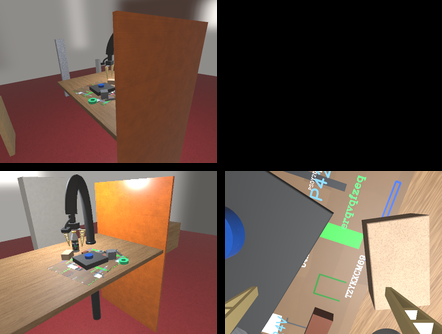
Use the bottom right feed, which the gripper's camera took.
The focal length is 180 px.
Any idea how far the block @ [319, 322] is from the box @ [398, 258] in centimetres?
~12.4 centimeters
From the camera's point of view, is the box @ [398, 258] more than 8 centimeters away? Reply YES or NO.
YES
Tell which is farther away: the spot at [374, 222] or the block @ [319, 322].
the block @ [319, 322]
At what distance from the camera does the spot at [258, 275] appear in centimetres?
~18.7 centimeters
Which has the lower depth value, the spot at [423, 290] or the spot at [307, 286]?
the spot at [423, 290]
